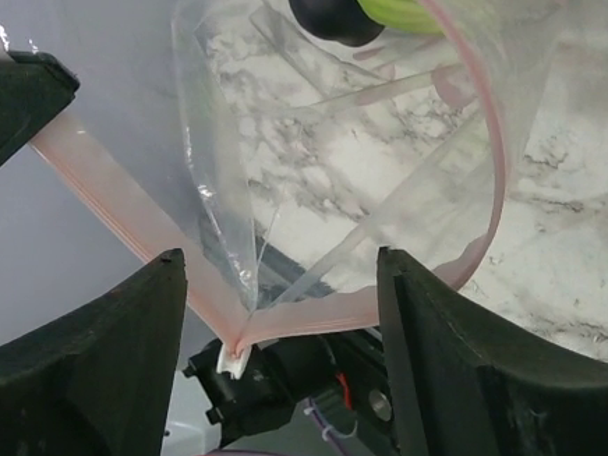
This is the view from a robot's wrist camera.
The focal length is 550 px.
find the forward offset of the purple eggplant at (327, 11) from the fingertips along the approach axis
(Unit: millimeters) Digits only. 223
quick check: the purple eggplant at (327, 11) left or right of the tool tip right
